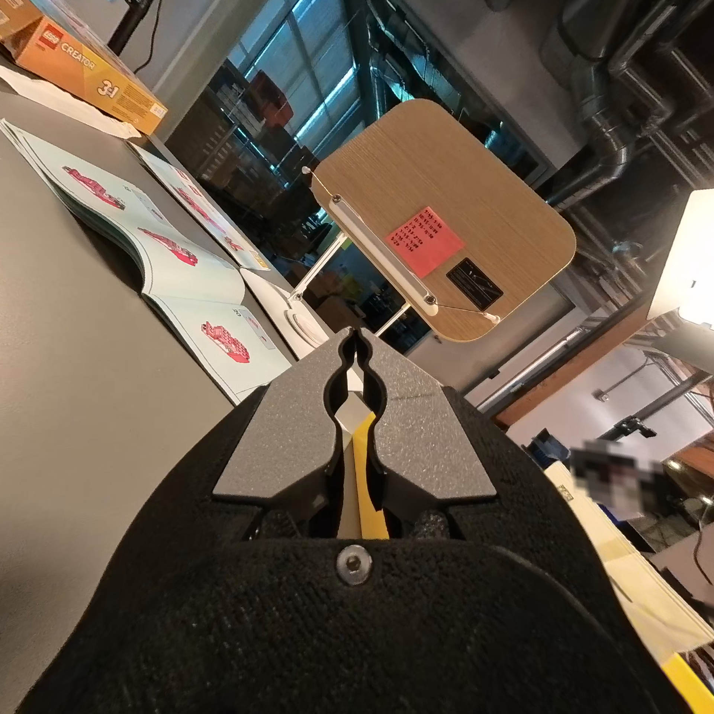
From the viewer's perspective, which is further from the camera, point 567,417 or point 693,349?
point 567,417

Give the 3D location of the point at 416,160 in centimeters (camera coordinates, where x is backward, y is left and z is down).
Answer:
(-43.4, -8.6, -28.5)

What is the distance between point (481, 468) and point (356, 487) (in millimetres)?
214

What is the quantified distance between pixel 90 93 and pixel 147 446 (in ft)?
1.80

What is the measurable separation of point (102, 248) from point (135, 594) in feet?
0.86

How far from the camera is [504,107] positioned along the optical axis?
2.37 meters

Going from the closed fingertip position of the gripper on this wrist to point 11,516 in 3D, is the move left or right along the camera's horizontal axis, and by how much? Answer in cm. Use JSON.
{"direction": "left", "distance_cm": 11.0}

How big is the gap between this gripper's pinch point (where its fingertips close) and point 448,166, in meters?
0.40

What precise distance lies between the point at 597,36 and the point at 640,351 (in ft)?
12.86

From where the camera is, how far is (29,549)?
9.4 cm

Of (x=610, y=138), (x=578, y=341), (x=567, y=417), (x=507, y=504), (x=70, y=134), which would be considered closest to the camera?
(x=507, y=504)

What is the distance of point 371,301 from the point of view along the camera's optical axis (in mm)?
4704

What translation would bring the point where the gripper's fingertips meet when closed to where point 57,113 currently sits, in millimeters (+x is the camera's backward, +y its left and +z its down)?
(-172, 325, -251)

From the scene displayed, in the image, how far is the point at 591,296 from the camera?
3.61 m

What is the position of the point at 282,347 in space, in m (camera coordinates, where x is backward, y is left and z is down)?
(-0.357, 0.089, -0.011)

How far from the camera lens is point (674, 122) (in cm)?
207.3

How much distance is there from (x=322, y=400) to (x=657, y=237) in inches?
150.73

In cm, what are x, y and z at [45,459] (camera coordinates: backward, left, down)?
(-11.2, 11.6, 3.8)

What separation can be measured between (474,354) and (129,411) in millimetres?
4199

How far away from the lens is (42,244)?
183 millimetres

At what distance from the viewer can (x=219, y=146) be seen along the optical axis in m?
3.21

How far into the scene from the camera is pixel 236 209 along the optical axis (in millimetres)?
3949

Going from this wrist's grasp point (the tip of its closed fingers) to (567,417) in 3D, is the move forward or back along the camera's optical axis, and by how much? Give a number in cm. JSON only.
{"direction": "forward", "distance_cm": 429.4}

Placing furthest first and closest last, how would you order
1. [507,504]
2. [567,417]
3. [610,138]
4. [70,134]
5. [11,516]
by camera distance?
[567,417] → [610,138] → [70,134] → [11,516] → [507,504]

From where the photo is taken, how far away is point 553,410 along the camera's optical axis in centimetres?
445.0

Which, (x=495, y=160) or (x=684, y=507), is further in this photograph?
(x=684, y=507)
